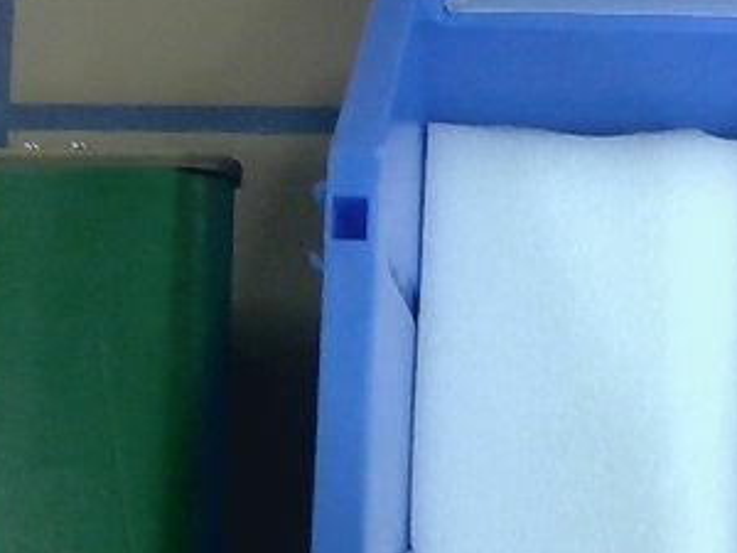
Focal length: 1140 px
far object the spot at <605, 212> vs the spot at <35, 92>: spot at <35, 92>
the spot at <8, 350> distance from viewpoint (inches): 13.0
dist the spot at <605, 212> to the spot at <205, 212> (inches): 4.9
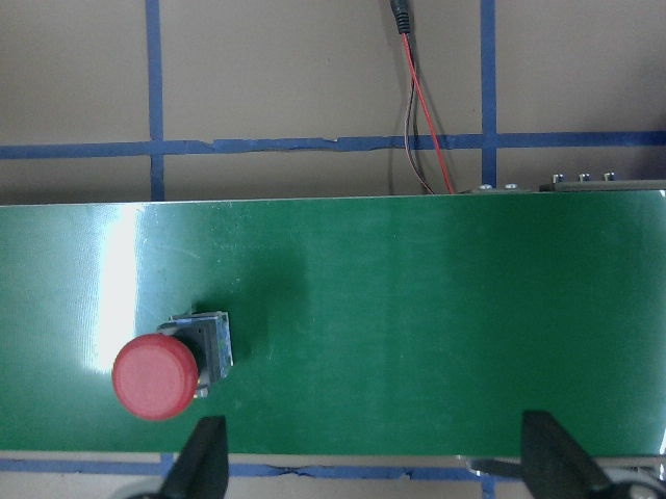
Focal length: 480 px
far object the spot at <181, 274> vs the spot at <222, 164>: spot at <222, 164>
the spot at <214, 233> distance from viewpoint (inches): 11.0
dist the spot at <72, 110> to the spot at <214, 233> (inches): 6.7
